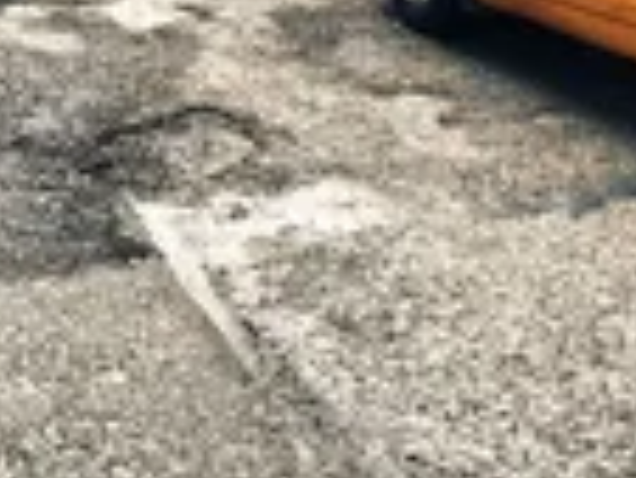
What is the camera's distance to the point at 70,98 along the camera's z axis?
17.1ft

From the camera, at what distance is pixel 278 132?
4.79 m

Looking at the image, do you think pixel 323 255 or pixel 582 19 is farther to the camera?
pixel 582 19

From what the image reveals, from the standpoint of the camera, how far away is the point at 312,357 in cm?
327

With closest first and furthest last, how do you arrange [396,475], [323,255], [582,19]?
[396,475], [323,255], [582,19]

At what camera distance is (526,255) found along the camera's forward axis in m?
3.81

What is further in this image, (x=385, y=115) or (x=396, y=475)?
(x=385, y=115)

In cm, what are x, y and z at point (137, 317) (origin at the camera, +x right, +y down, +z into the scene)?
(-26, 11, 345)

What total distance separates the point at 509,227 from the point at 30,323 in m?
0.95

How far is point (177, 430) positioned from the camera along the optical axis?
2954 millimetres

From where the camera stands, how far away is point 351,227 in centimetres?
399

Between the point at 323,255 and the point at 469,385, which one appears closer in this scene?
the point at 469,385

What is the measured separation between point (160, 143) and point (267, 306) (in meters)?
1.23

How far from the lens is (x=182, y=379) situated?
316cm

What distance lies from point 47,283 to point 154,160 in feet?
3.04

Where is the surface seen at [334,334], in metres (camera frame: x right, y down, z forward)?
(0.02, 0.14, 3.38)

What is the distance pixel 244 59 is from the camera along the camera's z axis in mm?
5694

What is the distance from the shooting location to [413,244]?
388 cm

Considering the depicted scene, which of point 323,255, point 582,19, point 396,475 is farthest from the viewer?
point 582,19

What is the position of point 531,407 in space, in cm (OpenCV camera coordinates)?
(27, 22, 305)

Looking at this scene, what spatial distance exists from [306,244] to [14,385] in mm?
868

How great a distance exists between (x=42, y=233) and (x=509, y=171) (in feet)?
3.14

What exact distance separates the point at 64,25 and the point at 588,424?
357cm
